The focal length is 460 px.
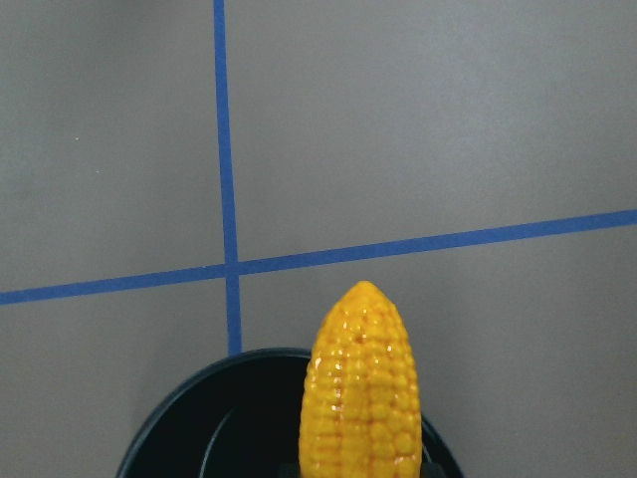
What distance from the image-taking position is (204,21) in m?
0.401

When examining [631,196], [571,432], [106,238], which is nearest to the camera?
[571,432]

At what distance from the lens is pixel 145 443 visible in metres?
0.240

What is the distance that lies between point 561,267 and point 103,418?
32.8cm

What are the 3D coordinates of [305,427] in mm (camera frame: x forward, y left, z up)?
(151, 4, -63)

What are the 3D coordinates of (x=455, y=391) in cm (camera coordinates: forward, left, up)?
(29.0, -8.6, -9.8)

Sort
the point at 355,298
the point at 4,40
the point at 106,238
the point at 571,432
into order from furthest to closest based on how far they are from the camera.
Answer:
the point at 4,40, the point at 106,238, the point at 571,432, the point at 355,298

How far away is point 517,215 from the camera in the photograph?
313mm

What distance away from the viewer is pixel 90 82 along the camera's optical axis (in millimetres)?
404

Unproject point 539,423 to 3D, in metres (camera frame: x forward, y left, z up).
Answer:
(0.278, -0.134, -0.113)

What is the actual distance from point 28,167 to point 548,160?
413mm

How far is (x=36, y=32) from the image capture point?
431mm

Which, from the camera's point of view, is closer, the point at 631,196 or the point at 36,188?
the point at 631,196

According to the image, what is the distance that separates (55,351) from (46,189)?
0.134 metres

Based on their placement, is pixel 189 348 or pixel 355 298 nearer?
pixel 355 298

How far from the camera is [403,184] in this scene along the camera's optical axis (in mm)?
332

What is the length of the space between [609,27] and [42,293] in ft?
1.558

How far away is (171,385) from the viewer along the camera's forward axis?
12.55 inches

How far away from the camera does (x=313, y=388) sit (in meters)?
0.155

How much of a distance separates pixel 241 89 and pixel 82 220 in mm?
166

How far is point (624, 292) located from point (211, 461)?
0.279 meters

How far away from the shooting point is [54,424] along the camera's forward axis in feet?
1.064
